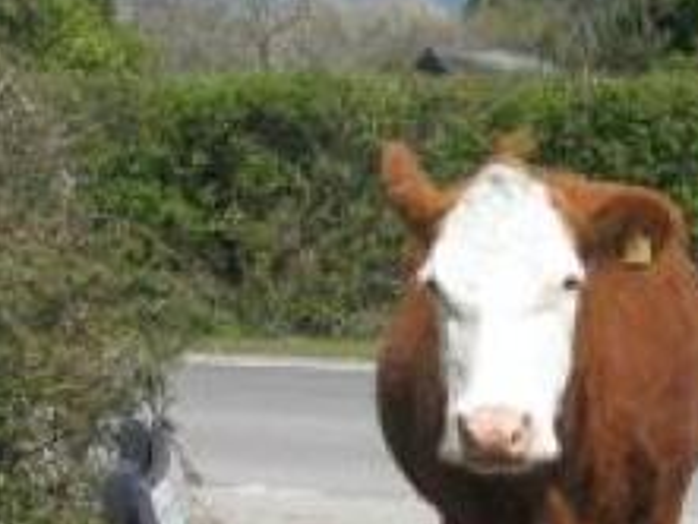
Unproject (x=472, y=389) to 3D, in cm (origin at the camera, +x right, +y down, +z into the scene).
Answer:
(27, 28, 475)

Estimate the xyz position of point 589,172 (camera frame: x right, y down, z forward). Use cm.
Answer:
(259, -98, 2317)

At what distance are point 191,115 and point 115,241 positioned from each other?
18.1m

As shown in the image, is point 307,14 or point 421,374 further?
point 307,14

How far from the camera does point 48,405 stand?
633cm

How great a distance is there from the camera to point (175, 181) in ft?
82.5

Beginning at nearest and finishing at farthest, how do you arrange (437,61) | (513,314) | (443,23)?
1. (513,314)
2. (437,61)
3. (443,23)

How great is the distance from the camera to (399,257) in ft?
77.4

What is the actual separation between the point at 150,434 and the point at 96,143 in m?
2.57

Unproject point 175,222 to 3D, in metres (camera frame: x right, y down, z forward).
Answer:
(-1.96, -0.44, 24.77)

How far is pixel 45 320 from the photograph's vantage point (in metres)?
6.40

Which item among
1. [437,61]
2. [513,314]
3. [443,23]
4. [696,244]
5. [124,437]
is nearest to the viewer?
[513,314]

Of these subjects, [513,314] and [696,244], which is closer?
[513,314]

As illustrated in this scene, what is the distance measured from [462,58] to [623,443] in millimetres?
41794

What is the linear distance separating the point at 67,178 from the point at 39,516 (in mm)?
1336

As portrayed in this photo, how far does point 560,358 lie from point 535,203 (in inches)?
15.2

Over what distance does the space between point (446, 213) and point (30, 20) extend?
16.7 meters

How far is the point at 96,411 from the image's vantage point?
254 inches

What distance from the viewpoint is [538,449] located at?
15.4 ft

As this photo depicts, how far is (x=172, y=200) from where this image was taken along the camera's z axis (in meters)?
24.9

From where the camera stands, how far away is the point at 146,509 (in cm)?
525

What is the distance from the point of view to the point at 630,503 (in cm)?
556

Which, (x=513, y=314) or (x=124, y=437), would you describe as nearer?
(x=513, y=314)
